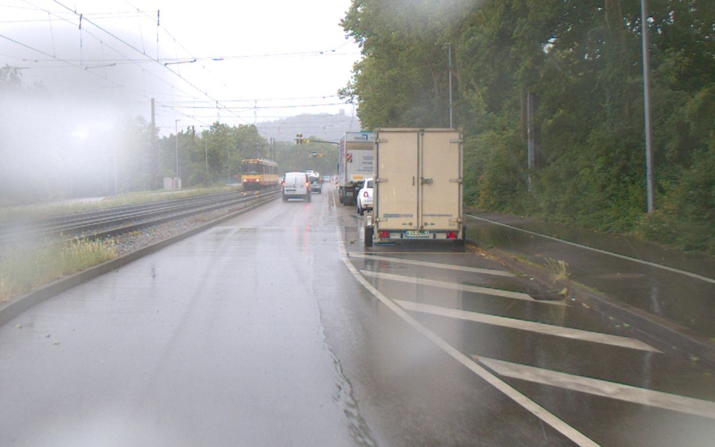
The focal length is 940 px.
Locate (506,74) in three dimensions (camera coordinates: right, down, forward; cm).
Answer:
(504, -484, 3220)

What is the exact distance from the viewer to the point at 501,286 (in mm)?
13410

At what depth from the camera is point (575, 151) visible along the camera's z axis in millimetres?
29179

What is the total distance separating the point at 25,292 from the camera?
36.5 ft

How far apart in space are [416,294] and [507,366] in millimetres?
12915

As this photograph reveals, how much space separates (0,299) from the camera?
1034 centimetres

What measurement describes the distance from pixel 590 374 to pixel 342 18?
69.5 meters

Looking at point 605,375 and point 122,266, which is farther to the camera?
point 122,266

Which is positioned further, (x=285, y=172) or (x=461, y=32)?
(x=285, y=172)

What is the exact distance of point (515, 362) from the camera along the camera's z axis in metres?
8.00

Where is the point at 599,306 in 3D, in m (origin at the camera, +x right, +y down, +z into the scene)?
(2.97, 0.96, 11.85)

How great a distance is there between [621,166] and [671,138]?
1538 mm

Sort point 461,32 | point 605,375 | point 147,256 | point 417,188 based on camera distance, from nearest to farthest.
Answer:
1. point 605,375
2. point 147,256
3. point 417,188
4. point 461,32

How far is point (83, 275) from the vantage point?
14.0 m

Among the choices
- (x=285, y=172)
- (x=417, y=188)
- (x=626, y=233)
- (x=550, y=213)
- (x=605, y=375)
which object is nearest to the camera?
(x=605, y=375)

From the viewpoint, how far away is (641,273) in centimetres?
1294

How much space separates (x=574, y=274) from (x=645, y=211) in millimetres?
7163

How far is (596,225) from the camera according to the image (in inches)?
934

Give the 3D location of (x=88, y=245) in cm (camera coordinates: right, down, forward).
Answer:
(-455, 36, 1569)

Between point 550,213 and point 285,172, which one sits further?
point 285,172

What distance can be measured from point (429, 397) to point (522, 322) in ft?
34.1

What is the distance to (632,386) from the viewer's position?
7.17 meters

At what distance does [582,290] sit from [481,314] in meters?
2.55
